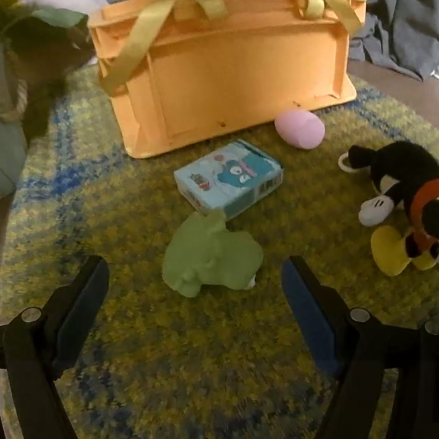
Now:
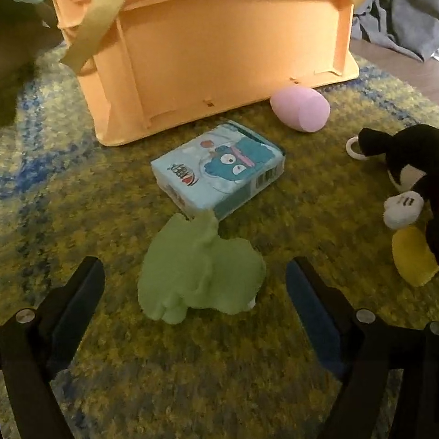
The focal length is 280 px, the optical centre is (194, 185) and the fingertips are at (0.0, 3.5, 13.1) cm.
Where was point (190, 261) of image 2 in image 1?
[204, 246]
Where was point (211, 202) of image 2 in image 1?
[222, 204]
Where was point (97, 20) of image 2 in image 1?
[131, 53]
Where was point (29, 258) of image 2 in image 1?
[67, 249]
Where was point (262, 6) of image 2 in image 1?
[268, 40]
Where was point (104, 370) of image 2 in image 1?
[130, 336]
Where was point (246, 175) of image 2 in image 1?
[250, 184]
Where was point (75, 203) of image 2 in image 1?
[107, 204]
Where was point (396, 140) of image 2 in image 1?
[379, 155]
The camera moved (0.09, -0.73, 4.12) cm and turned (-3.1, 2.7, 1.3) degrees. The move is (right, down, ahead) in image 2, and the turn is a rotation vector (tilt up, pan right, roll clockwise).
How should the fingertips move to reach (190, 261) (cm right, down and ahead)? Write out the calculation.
Same point in image 1: (204, 246)
Lens distortion: small
Corrected for the turn = (204, 246) rotated by (3.1, -2.7, -1.3) degrees = (192, 230)
Shift in y = 230 − 261 = -31 px
Pixels from centre = 230 − 185 = 45 px
Depth = (focal length × move down − pixels from centre × move ahead) / shift = (280 × (-0.73) − 45 × 4.12) / (-31) = (-204.4 − 185.4) / (-31) = -389.8 / (-31) = 12.6 cm
Right of the camera = (x − centre x) × depth / focal length = (190 − 194) × 12.6 / 280 = -0.2 cm
Down from the camera = (y − centre y) × depth / focal length = (261 − 185) × 12.6 / 280 = 3.4 cm
From the fingertips = (right, down, depth) − fingertips = (-0.2, 3.4, 12.6) − (0.0, 3.5, 13.1) = (-0.2, -0.1, -0.5) cm
Between the fingers? yes
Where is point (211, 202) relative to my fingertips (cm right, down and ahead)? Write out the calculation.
Same point in image 1: (222, 204)
Lens distortion: small
Corrected for the turn = (222, 204) rotated by (3.1, -2.7, -1.3) degrees = (209, 188)
Shift in y = 188 − 202 = -14 px
Pixels from centre = 188 − 185 = 3 px
Depth = (focal length × move down − pixels from centre × move ahead) / shift = (280 × (-0.73) − 3 × 4.12) / (-14) = (-204.4 − 12.36) / (-14) = -216.76 / (-14) = 15.5 cm
Right of the camera = (x − centre x) × depth / focal length = (211 − 194) × 15.5 / 280 = 0.9 cm
Down from the camera = (y − centre y) × depth / focal length = (202 − 185) × 15.5 / 280 = 0.9 cm
From the fingertips = (right, down, depth) − fingertips = (0.9, 0.9, 15.5) − (0.0, 3.5, 13.1) = (0.9, -2.6, 2.4) cm
Between the fingers? no
